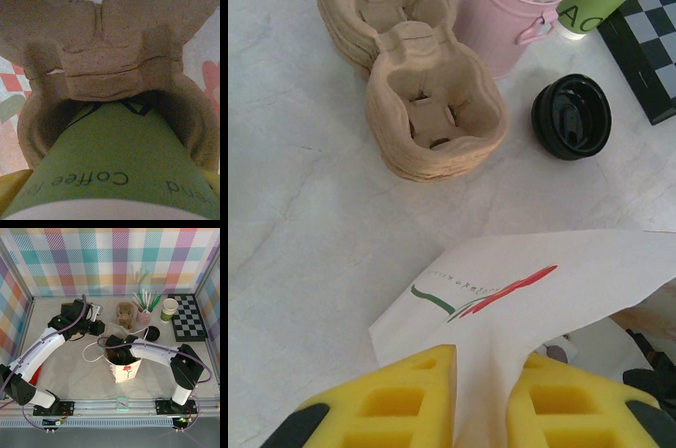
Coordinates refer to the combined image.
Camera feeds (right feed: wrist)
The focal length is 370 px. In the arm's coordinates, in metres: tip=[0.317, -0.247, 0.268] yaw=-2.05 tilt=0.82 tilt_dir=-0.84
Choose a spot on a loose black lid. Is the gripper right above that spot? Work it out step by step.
Loose black lid: at (571, 116)
Where the gripper would land: (475, 363)
Offset right in the image ≈ 0.196 m
Offset up in the image ≈ 0.244 m
Image right, in the arm's axes = (cos(yaw), sin(yaw)) = (cos(-2.05), sin(-2.05)) = (-0.461, -0.887)
Image up, in the arm's axes = (-sin(yaw), cos(yaw)) = (0.887, -0.461)
Move = offset right * image right + offset up * image up = 0.196 * (-0.461, -0.887) + 0.244 * (0.887, -0.461) = (0.126, -0.286) m
Goal = tip + move = (0.317, -0.247) + (0.126, -0.286) = (0.443, -0.533) m
Distance to move = sqrt(0.126^2 + (-0.286)^2) = 0.313 m
Lined up (within 0.02 m)? 0.313 >= 0.02, so no
